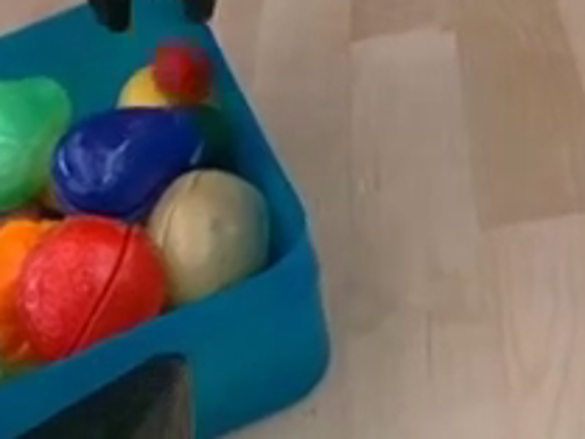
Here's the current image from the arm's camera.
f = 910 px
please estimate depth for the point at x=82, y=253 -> Around 267 mm.
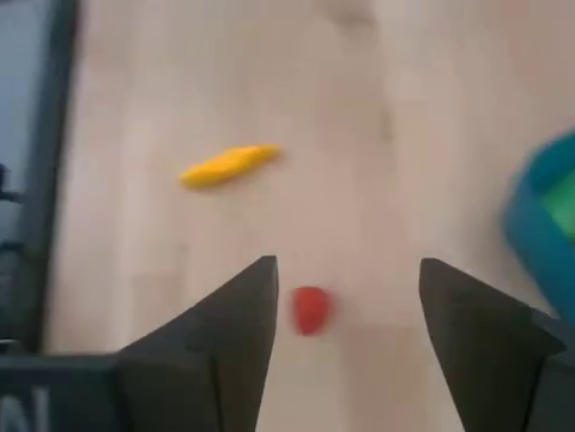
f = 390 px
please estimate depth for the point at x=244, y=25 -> Around 310 mm.
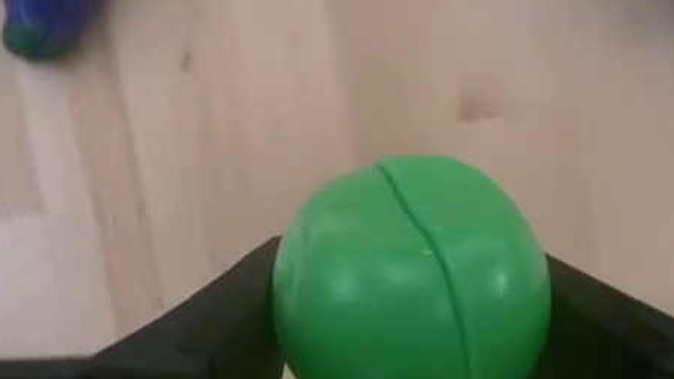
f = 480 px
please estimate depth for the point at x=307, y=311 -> Around 76 mm.
